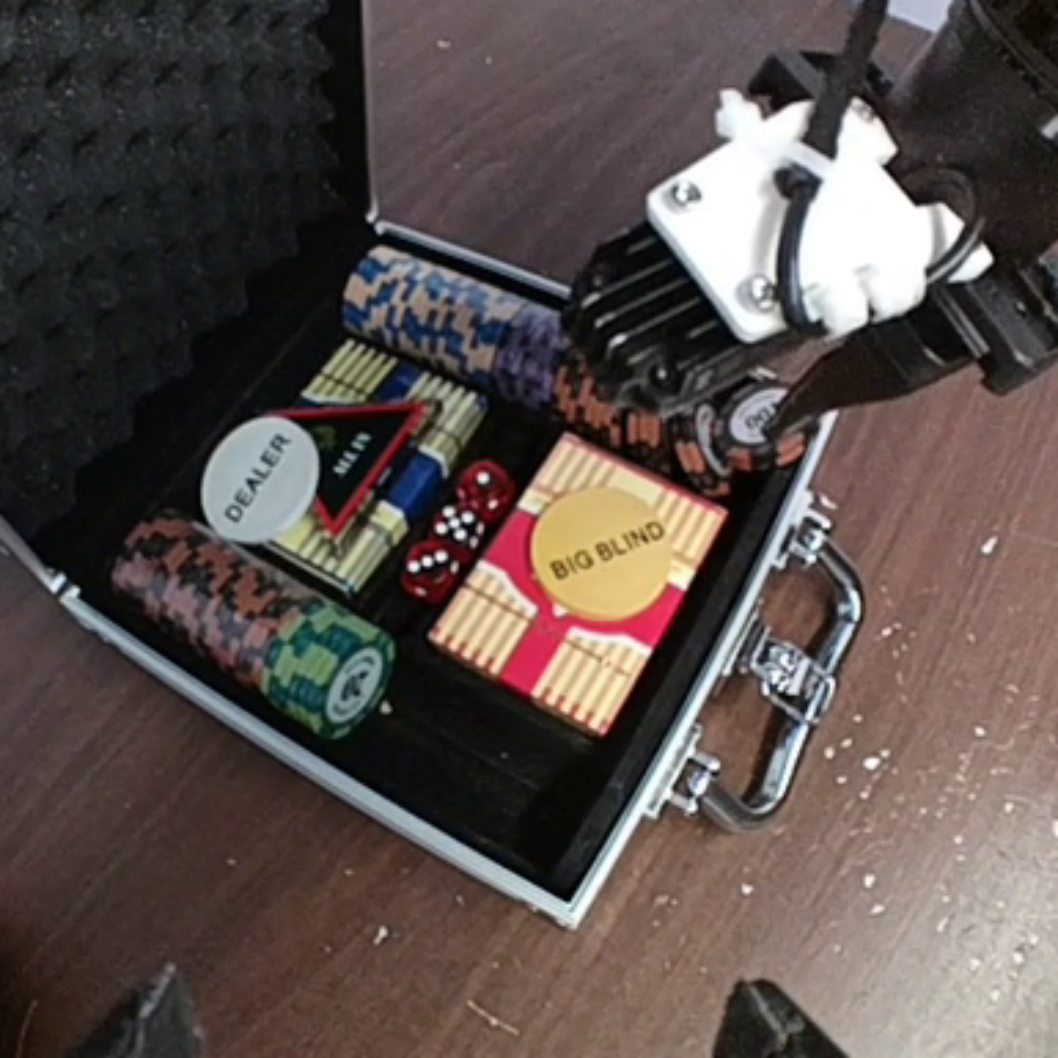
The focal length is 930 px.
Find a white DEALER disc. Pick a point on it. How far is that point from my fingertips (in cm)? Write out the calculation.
Where the fingertips would meet: pixel (454, 1033), depth ≈ 9.3 cm
White DEALER disc: pixel (259, 485), depth ≈ 31.8 cm
Ahead = object depth − fingertip depth = 31.8 − 9.3 = 22.5 cm
Right of the fingertips ≈ -6.6 cm
Down from the fingertips ≈ -7.7 cm
Total distance = √(ahead² + right² + down²) = √(22.5² + (-6.6)² + (-7.7)²) = 24.7 cm
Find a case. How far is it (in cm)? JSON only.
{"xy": [45, 171], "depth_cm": 21.7}
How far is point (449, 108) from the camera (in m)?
0.47
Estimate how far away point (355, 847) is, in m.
0.29
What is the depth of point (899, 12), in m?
0.50
